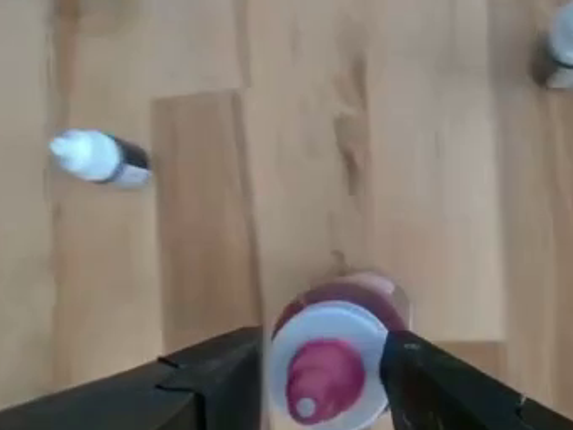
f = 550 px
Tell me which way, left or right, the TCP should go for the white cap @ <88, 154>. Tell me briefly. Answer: Relative to the end effector, the white cap @ <88, 154> falls on the left.
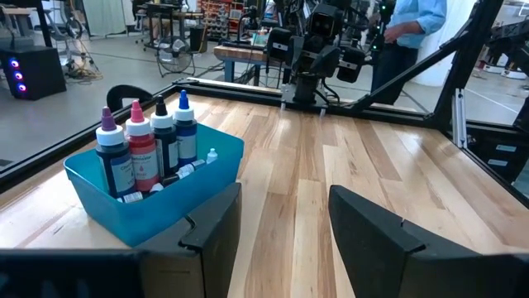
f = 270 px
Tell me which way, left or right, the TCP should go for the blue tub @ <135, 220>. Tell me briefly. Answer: Relative to the end effector, the blue tub @ <135, 220> falls on the left.
